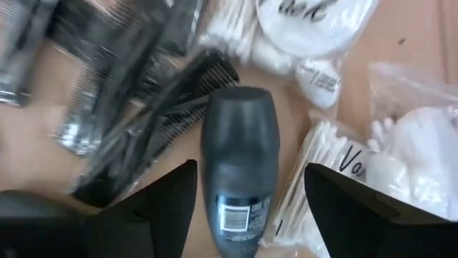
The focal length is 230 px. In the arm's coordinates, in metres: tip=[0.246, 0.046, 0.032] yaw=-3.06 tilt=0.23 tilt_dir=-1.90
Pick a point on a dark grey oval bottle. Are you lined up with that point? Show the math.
Dark grey oval bottle: pixel (238, 161)
Spot straight below the gripper: (249, 166)
Gap right in the image ≈ -0.006 m
Gap up in the image ≈ 0.002 m
Image right, in the arm's axes = (cos(yaw), sin(yaw)) = (cos(-3.06), sin(-3.06)) = (-0.997, -0.082)
Image up, in the arm's axes = (-sin(yaw), cos(yaw)) = (0.082, -0.997)
Move = gap right · image right + gap up · image up = -0.006 · (-0.997, -0.082) + 0.002 · (0.082, -0.997) = (0.006, -0.002) m
Goal = tip + move = (0.246, 0.046) + (0.006, -0.002) = (0.252, 0.044) m
Length of the move = √(0.006² + (-0.002)²) = 0.006 m
Lined up (within 0.02 m)? 0.006 < 0.02, so yes
